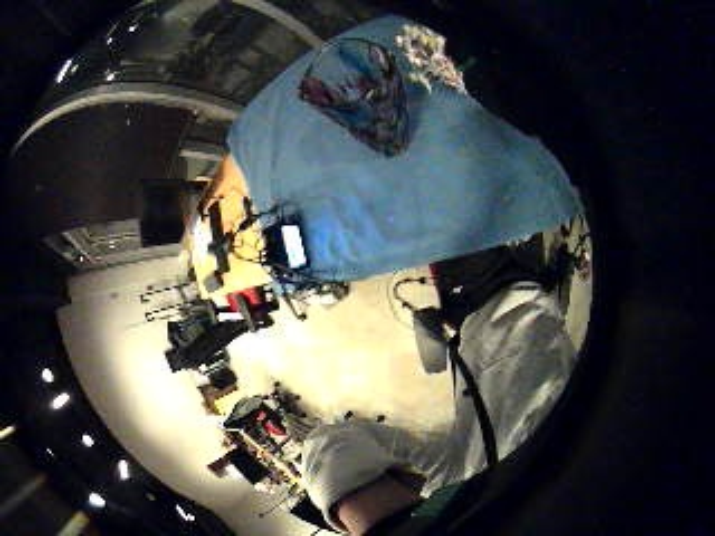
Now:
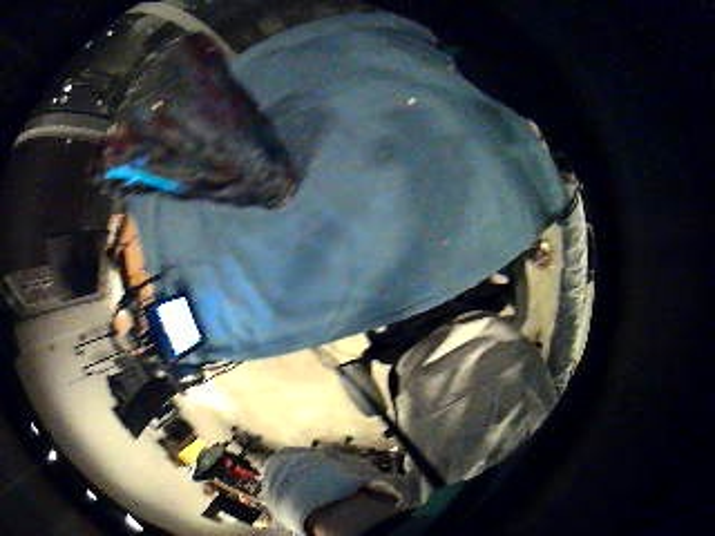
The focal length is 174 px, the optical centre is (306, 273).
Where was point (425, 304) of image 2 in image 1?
[495, 243]
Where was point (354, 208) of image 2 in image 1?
[447, 166]
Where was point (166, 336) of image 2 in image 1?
[284, 252]
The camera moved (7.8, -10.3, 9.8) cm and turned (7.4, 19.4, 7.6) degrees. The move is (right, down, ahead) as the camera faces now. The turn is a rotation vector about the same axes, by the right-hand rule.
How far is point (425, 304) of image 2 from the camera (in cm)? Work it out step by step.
In image 1: (495, 243)
Lens distortion: too large to triangulate
Estimated depth ≈ 20.7 cm
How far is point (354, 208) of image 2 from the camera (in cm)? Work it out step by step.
In image 1: (447, 166)
Lens distortion: too large to triangulate
Estimated depth ≈ 22.4 cm
